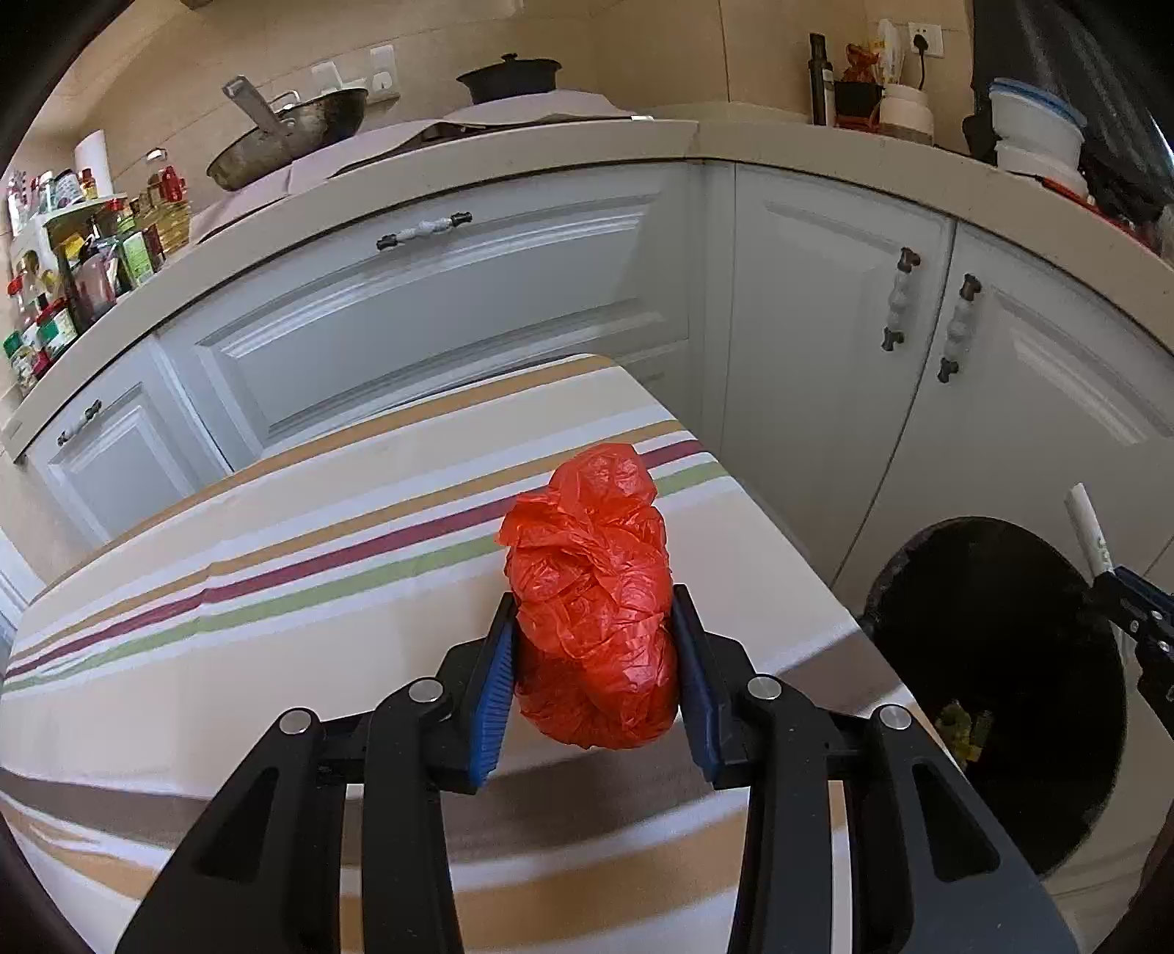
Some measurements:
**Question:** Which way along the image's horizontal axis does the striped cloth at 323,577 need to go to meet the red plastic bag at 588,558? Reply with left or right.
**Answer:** Right.

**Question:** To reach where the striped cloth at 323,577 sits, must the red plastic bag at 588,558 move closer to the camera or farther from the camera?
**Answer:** Farther.

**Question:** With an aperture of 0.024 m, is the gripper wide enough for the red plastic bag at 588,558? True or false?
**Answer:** False.

